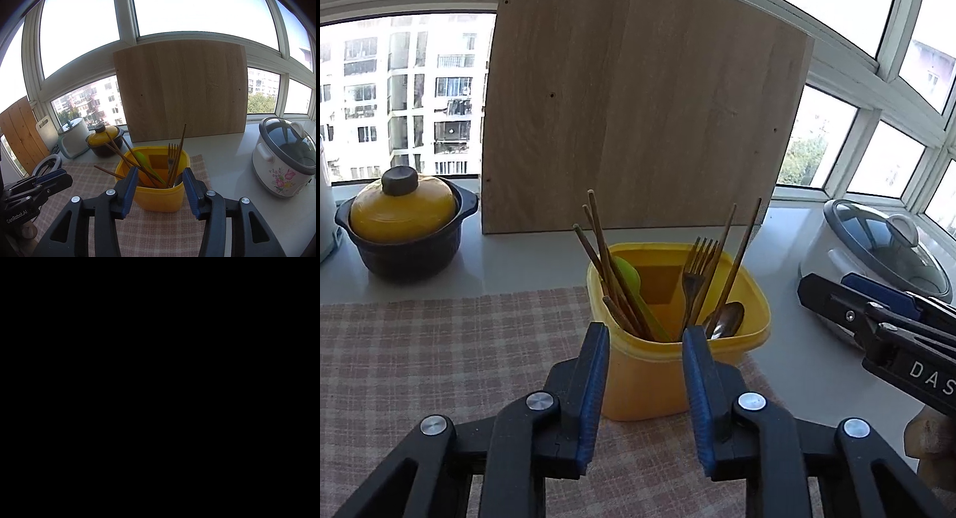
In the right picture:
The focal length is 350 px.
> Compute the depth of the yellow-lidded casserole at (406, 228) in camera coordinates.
336 mm
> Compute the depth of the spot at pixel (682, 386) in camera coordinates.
279 mm
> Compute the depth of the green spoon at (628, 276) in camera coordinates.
302 mm
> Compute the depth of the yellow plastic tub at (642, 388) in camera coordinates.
267 mm
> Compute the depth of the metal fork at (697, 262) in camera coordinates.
332 mm
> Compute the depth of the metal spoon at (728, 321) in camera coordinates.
315 mm
